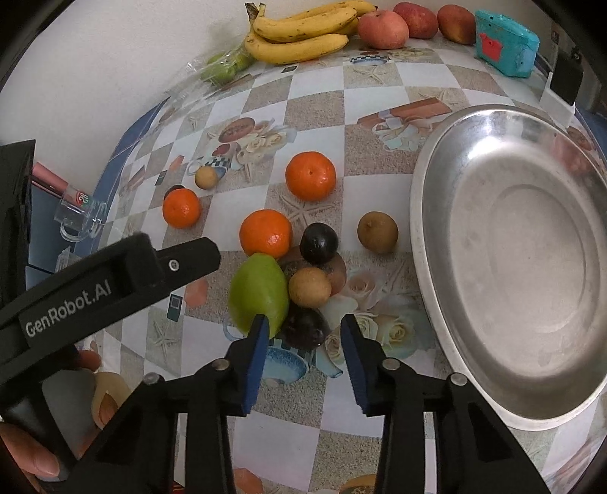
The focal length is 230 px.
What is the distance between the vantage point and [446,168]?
0.128 meters

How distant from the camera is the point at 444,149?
0.122 metres

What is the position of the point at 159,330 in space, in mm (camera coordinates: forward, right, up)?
(198, -146, -71)

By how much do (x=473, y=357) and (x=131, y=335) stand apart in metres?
0.328

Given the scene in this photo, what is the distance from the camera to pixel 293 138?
202 millimetres

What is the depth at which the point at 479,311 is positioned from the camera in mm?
111

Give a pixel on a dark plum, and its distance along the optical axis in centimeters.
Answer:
[303,329], 12.9 centimeters

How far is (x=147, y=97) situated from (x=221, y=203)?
58.3cm

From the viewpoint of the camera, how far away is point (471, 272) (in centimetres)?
11.9

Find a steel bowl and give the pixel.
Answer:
[512, 257]

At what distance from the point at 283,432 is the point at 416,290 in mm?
133

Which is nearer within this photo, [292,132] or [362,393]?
[362,393]

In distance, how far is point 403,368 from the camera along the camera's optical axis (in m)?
0.072

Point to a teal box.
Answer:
[505, 42]

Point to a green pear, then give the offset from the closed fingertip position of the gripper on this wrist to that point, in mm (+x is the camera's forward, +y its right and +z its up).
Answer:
(260, 292), offset (-2, -25, 19)

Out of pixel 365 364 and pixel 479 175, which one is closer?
pixel 365 364

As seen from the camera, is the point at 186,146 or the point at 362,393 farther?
the point at 186,146

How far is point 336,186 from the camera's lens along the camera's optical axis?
0.564 ft

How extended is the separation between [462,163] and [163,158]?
1.265 feet

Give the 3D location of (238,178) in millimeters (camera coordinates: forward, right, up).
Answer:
(214, -63, 82)

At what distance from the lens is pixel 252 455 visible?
0.132 m
